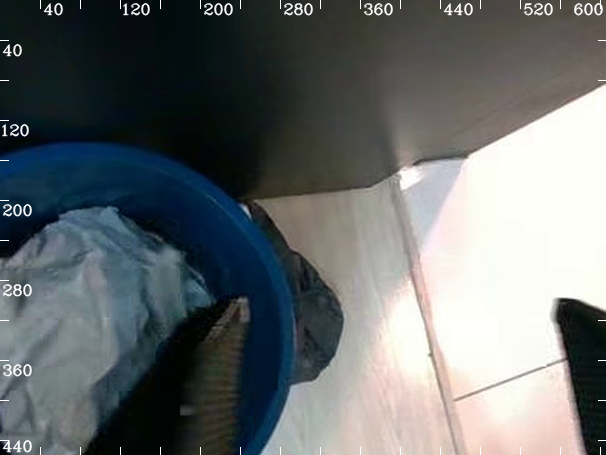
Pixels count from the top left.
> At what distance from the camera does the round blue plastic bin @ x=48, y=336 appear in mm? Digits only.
544
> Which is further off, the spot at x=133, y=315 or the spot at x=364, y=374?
spot at x=364, y=374
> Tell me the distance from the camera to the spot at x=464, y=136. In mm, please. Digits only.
736
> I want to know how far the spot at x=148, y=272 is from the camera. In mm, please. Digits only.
602
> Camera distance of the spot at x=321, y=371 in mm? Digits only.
781
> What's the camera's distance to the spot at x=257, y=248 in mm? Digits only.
528
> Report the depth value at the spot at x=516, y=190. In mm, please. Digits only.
966
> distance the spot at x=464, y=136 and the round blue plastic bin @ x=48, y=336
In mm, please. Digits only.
498
